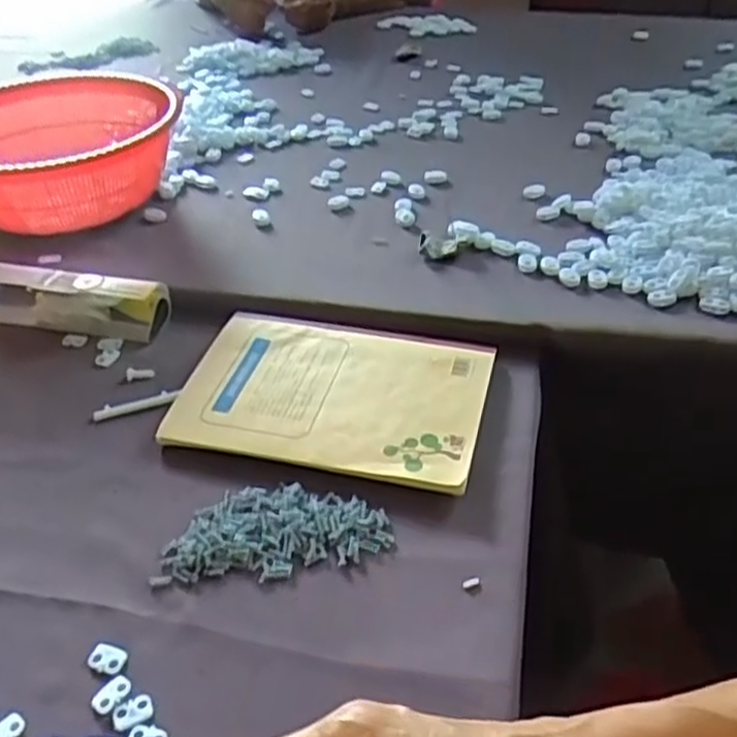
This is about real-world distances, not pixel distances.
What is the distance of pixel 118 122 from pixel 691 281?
0.596m

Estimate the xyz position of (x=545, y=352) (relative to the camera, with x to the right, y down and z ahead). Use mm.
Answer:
(139, -12, 587)

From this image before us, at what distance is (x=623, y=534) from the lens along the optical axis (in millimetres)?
729

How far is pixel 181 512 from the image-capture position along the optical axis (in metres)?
0.466

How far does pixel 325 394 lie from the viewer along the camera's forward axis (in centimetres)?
52.7

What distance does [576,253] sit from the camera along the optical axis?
0.645 metres

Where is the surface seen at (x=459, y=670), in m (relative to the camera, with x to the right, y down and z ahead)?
(0.046, 0.153, 0.378)

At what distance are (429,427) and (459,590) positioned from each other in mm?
119

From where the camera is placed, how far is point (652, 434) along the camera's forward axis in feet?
2.131

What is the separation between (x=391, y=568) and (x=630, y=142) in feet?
2.011

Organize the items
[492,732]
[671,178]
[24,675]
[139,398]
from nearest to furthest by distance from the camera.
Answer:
[492,732], [24,675], [139,398], [671,178]

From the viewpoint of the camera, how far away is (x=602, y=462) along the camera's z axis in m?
0.686

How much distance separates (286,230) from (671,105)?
0.537 metres

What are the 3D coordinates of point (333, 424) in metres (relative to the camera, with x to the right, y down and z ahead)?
(-0.023, 0.038, 0.501)

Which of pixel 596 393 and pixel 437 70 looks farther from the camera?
pixel 437 70

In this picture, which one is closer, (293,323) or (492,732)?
(492,732)

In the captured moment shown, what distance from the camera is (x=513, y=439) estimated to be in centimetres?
49.7

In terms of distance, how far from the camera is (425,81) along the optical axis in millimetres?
1057

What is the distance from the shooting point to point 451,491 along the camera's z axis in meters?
0.458

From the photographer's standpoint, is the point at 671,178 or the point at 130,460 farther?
the point at 671,178

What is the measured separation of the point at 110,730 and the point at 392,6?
1324 millimetres

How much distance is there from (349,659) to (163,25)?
1.271m

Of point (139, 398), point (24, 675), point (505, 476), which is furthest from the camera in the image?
point (139, 398)
